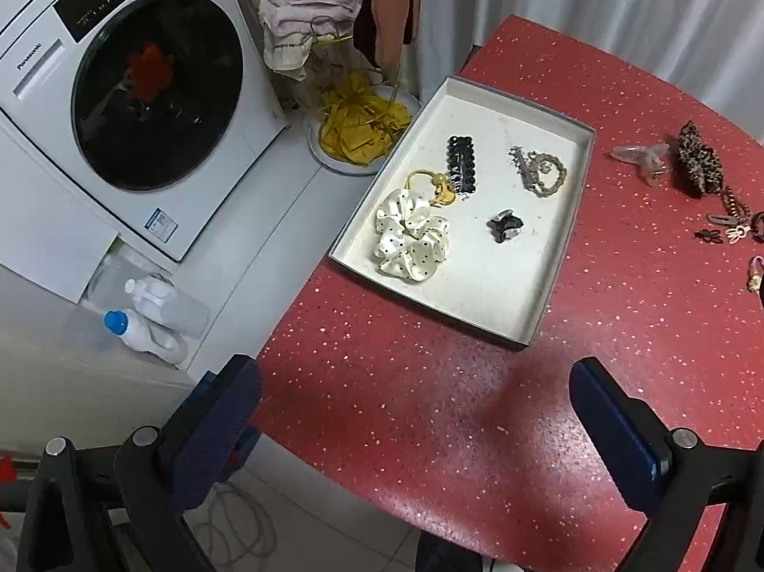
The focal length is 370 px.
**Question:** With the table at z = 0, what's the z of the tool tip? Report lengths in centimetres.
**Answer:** About 22.2 centimetres

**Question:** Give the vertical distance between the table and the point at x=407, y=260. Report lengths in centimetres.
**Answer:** About 3.5 centimetres

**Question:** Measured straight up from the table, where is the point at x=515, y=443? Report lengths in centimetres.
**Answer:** About 0.0 centimetres

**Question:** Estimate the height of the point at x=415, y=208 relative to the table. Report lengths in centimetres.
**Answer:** About 3.6 centimetres

